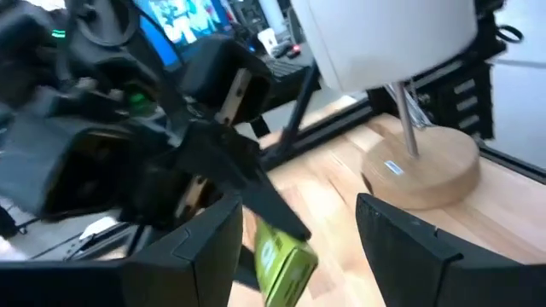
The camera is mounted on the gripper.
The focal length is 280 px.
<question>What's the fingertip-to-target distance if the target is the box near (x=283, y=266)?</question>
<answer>2.9 centimeters.</answer>
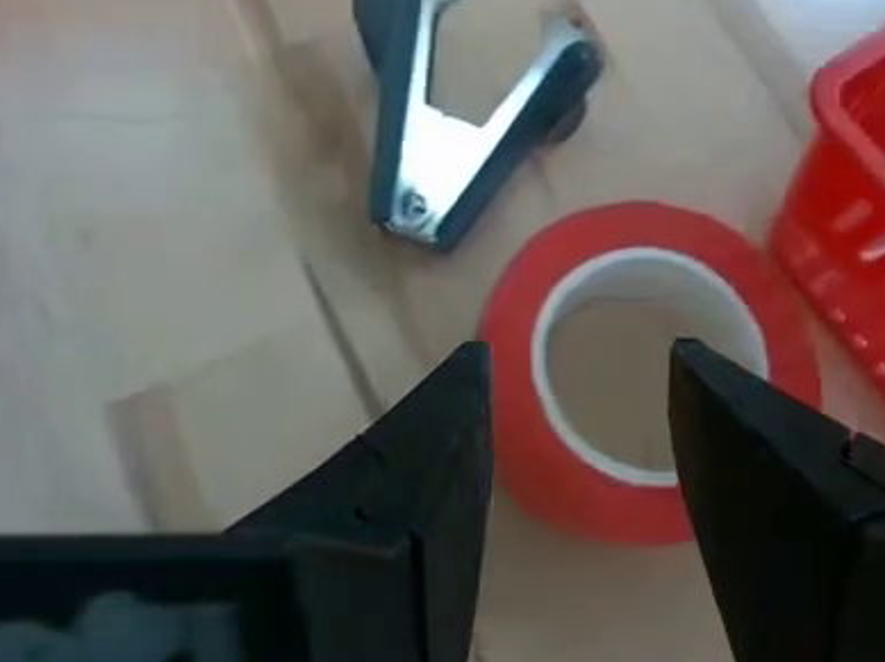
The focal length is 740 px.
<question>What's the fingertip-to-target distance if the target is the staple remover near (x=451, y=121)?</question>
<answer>6.7 centimeters.</answer>
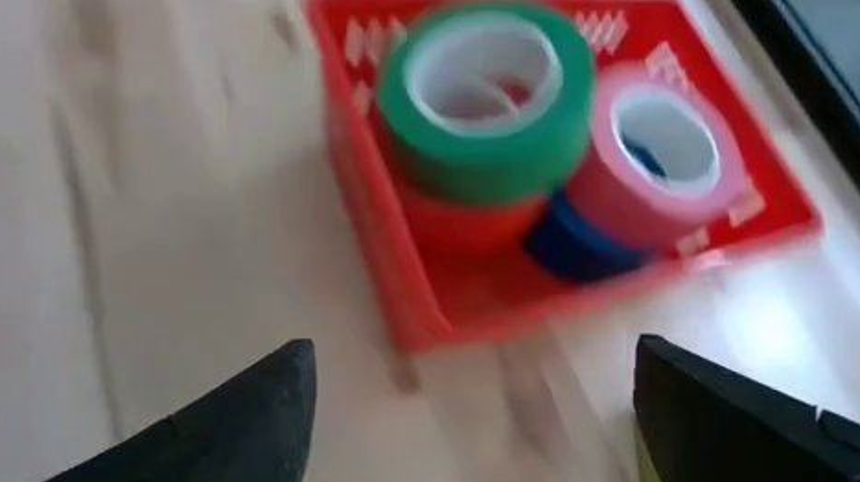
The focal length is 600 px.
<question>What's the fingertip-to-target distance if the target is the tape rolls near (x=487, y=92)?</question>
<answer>10.6 centimeters.</answer>
